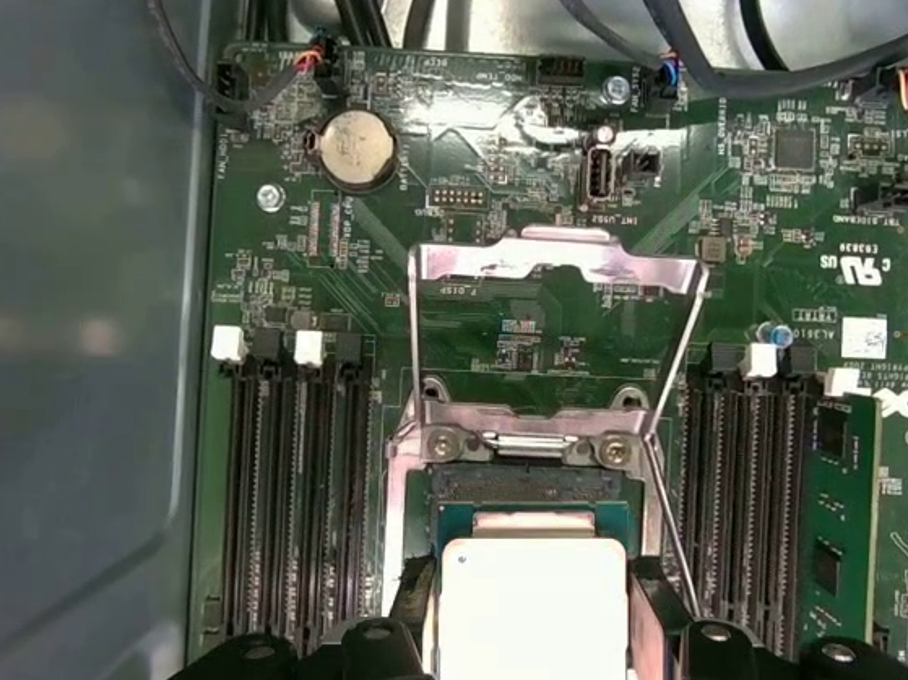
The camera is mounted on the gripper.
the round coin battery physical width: 2.1 cm.
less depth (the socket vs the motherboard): The socket.
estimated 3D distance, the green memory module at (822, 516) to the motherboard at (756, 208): 8.5 cm.
